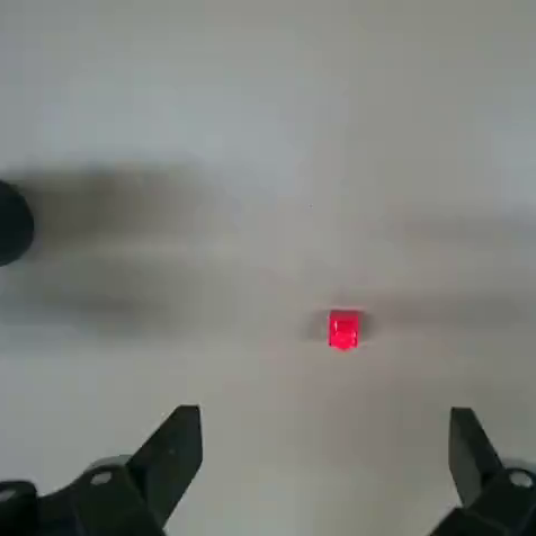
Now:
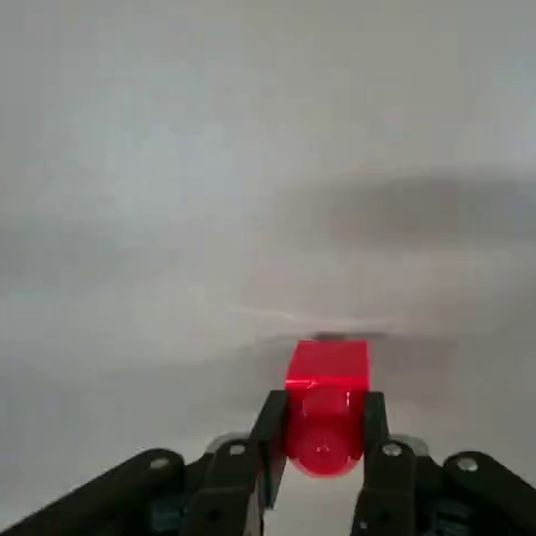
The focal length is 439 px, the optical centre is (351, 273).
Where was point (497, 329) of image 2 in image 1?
[441, 274]
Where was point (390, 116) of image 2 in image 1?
[402, 180]
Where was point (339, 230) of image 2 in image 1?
[377, 225]
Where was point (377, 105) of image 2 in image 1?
[397, 175]
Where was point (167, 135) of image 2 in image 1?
[310, 180]
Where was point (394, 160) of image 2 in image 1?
[402, 198]
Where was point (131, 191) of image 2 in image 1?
[291, 201]
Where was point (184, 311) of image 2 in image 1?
[306, 254]
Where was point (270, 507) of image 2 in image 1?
on the gripper
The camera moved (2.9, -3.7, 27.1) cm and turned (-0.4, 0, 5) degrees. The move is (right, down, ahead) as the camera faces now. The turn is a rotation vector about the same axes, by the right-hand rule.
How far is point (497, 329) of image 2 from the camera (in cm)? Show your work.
Same point in image 1: (441, 274)
Lens distortion: small
Corrected for the turn = (441, 274) rotated by (0.4, 0, -5) degrees = (441, 263)
Parallax in y = 263 - 329 = -66 px
Pixels from centre = 263 - 273 = -10 px
Depth = (focal length * move down - pixels from centre * move ahead) / parallax = (439 * (-3.7) - (-10) * 27.1) / (-66) = (-1624.3 - (-271)) / (-66) = -1353.3 / (-66) = 20.5 cm
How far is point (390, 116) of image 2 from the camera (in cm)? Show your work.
Same point in image 1: (402, 180)
Lens distortion: small
Corrected for the turn = (402, 180) rotated by (0.4, 0, -5) degrees = (394, 173)
Parallax in y = 173 - 116 = 57 px
Pixels from centre = 173 - 273 = -100 px
Depth = (focal length * move down - pixels from centre * move ahead) / parallax = (439 * (-3.7) - (-100) * 27.1) / 57 = (-1624.3 - (-2710)) / 57 = 1085.7 / 57 = 19.0 cm
